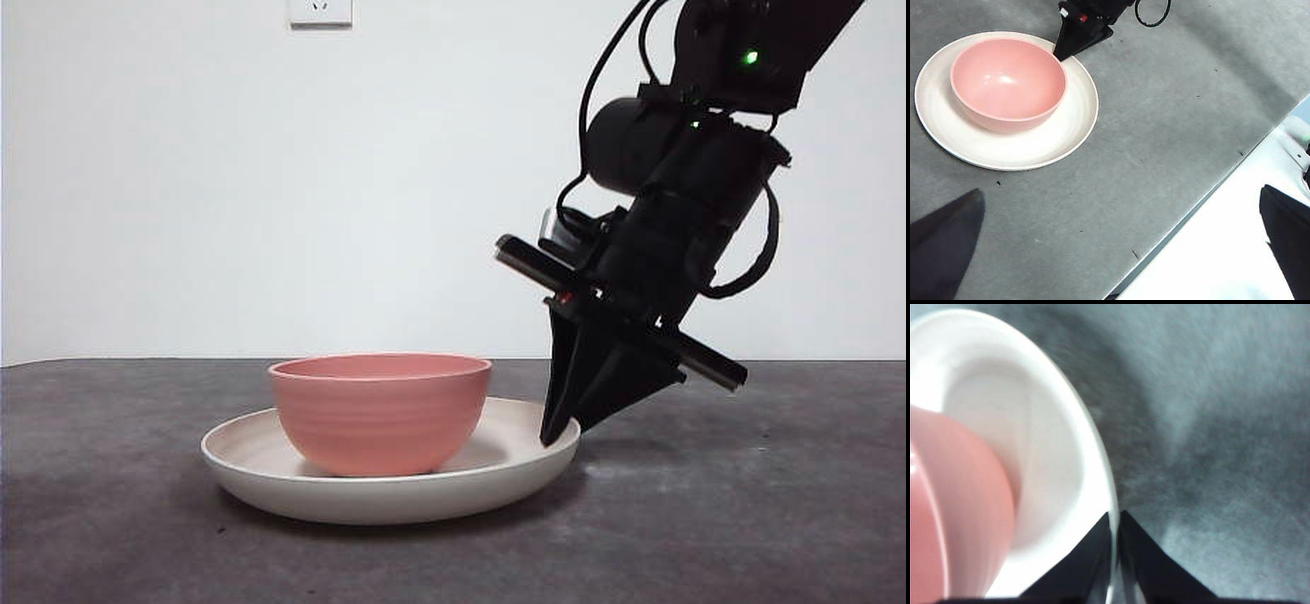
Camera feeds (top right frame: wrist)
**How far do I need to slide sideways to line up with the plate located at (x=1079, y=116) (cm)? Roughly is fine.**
About 6 cm left, I think.

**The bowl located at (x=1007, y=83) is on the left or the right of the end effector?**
Left, no doubt.

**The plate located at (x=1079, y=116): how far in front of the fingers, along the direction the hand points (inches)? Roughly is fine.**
13 in from the fingertips.

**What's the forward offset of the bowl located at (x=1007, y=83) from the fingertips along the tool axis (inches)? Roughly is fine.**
Approx. 14 in.

